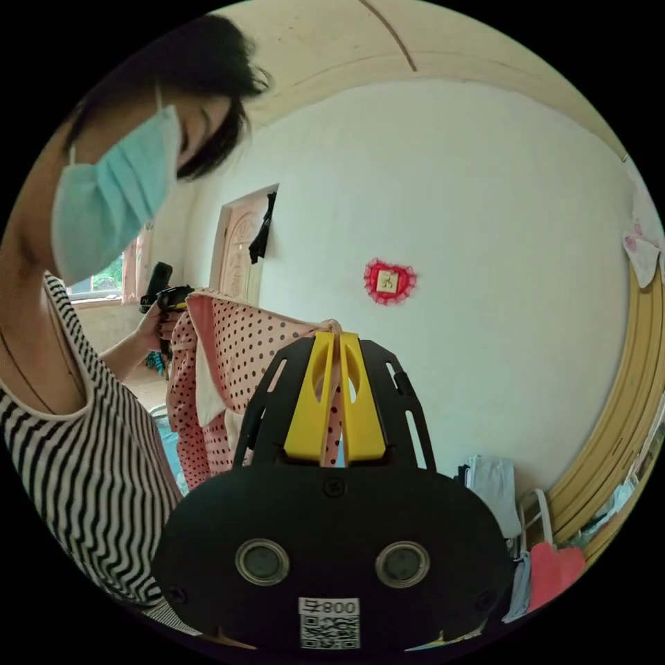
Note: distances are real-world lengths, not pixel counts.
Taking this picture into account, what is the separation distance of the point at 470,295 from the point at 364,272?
63.7 centimetres

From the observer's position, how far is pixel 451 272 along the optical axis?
0.901 meters

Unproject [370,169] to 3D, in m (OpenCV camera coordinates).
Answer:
(0.253, -1.210, 1.060)

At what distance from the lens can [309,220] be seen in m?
1.348

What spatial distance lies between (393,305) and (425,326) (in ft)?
0.736

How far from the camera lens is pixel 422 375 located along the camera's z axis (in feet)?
3.368

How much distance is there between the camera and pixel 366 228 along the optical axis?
112.7cm

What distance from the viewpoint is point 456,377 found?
926mm

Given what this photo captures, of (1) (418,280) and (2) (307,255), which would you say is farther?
(2) (307,255)

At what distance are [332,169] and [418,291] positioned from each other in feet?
4.007

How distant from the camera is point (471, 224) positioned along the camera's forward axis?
0.803 m

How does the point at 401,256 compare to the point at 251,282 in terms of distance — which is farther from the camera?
the point at 251,282

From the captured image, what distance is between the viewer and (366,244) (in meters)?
1.135

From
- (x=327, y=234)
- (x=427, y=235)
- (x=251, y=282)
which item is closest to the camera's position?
(x=427, y=235)

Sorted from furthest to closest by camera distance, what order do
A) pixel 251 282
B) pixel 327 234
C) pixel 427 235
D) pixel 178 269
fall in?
pixel 178 269
pixel 251 282
pixel 327 234
pixel 427 235

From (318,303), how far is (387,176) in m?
1.027

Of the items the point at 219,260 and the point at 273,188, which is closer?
the point at 273,188

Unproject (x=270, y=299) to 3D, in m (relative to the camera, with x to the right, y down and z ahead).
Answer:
(-0.562, -0.335, 1.608)

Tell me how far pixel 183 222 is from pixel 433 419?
14.621 feet

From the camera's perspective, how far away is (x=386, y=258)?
1078mm

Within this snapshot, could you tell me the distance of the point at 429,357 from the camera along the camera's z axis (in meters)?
1.000

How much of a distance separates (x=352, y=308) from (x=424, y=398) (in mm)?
703

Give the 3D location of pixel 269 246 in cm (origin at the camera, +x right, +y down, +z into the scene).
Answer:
(-60.2, -83.0, 159.2)
